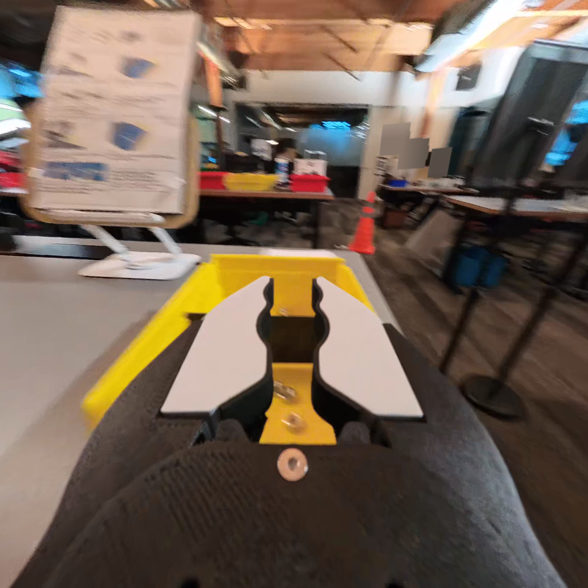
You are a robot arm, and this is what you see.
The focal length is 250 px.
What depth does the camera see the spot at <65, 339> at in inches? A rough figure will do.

approximately 14 in

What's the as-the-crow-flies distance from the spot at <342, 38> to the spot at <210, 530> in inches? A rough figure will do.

approximately 282 in

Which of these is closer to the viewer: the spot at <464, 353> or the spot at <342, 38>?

the spot at <464, 353>

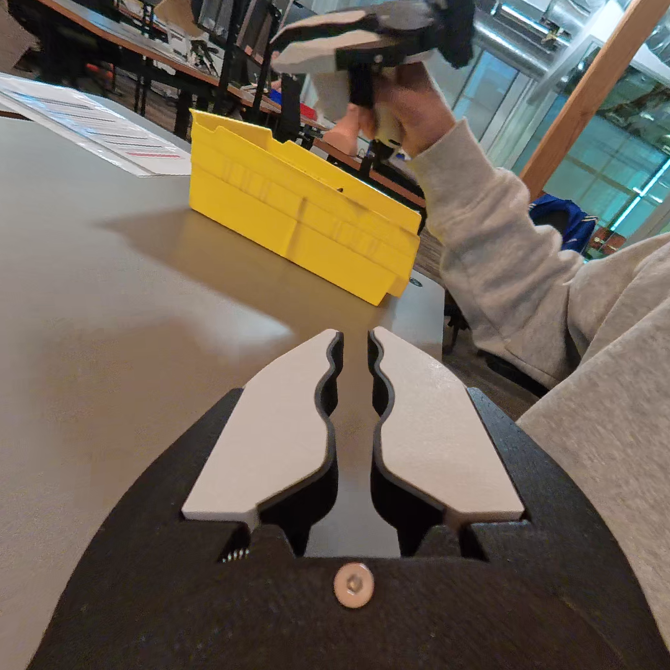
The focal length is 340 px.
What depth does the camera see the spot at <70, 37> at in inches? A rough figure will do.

approximately 80 in

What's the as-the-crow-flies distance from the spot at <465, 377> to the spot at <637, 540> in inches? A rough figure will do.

approximately 79 in

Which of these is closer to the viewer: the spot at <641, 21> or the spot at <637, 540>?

the spot at <637, 540>

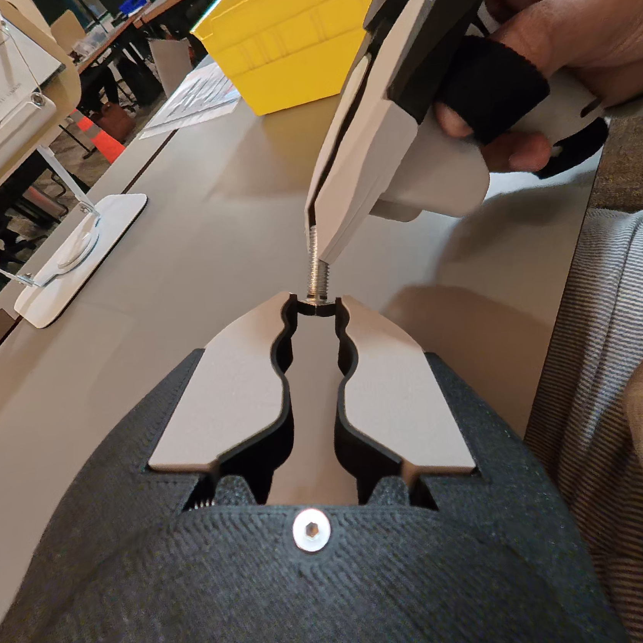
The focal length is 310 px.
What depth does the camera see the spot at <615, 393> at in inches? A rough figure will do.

approximately 7 in

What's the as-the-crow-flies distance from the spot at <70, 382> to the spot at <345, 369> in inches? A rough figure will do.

approximately 13 in

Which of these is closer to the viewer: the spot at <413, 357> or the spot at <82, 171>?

the spot at <413, 357>

